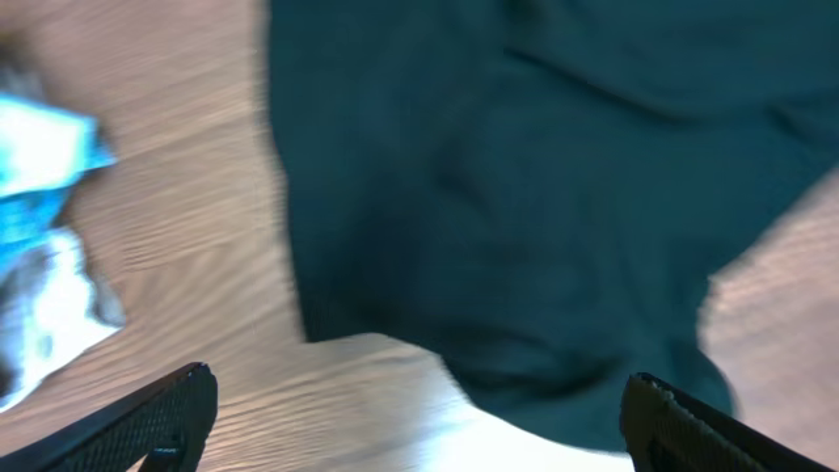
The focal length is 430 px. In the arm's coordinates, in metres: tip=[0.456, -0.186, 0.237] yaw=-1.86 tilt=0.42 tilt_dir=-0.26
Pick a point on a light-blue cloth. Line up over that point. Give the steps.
Light-blue cloth: at (54, 150)
Where the gripper would land: (423, 269)
Gap right in the picture ≈ -0.252 m
Gap up in the picture ≈ 0.083 m
Picture right, in the arm's axes = (cos(yaw), sin(yaw)) = (cos(-1.86), sin(-1.86)) = (-0.285, -0.958)
Picture up, in the arm's axes = (-sin(yaw), cos(yaw)) = (0.958, -0.285)
Move = gap right * picture right + gap up * picture up = -0.252 * (-0.285, -0.958) + 0.083 * (0.958, -0.285) = (0.151, 0.218) m
Target = tip + move = (0.456, -0.186) + (0.151, 0.218) = (0.607, 0.032) m
Length of the move = sqrt(0.151^2 + 0.218^2) = 0.265 m
Lined up before the move (within 0.02 m)? 0.265 >= 0.02, so no
